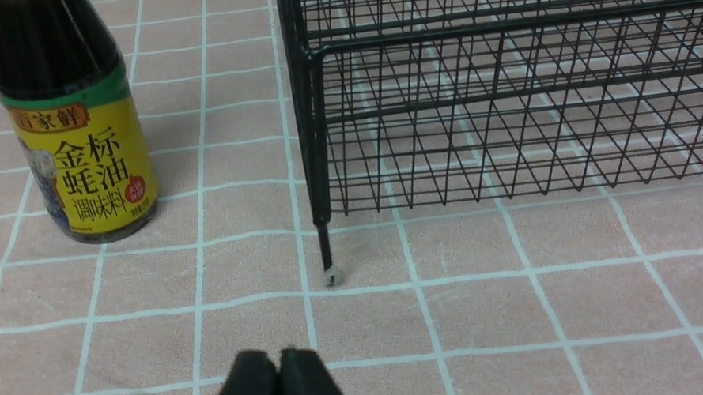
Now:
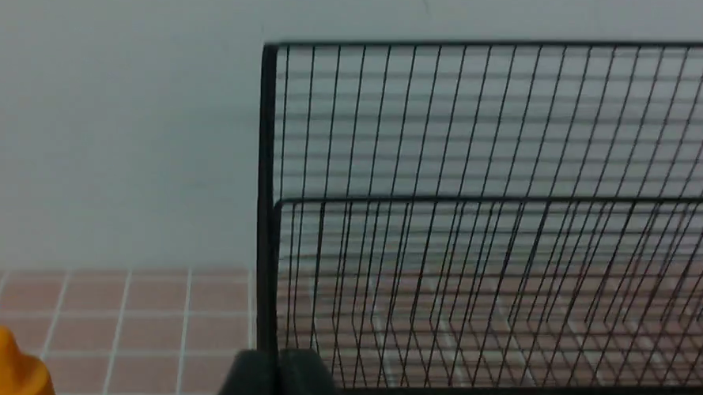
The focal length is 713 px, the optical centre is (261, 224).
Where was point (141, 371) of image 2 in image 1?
[164, 62]
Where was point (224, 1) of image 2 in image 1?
out of view
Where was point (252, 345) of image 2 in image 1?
[276, 31]
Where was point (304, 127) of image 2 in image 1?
out of view
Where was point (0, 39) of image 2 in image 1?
out of view
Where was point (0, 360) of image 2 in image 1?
out of view
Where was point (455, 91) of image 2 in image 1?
out of view
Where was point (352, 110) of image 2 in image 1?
out of view
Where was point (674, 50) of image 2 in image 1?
out of view
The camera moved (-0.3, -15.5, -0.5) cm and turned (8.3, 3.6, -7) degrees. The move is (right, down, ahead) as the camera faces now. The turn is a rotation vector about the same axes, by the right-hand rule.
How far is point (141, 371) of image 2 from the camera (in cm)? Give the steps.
Same point in image 1: (164, 62)
Lens distortion: small
With the camera's turn undone = (164, 62) rotated by (-8.3, -3.6, 7) degrees = (135, 154)
Parallax in y = 154 - 371 = -217 px
Pixels from centre = 154 - 224 = -70 px
Depth = (focal length * move down - pixels from centre * move ahead) / parallax = (713 * (-15.5) - (-70) * (-0.5)) / (-217) = (-11051.5 - 35) / (-217) = -11086.5 / (-217) = 51.1 cm
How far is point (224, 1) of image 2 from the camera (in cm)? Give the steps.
Same point in image 1: out of view, so can't triangulate
Depth ~ 44.2 cm
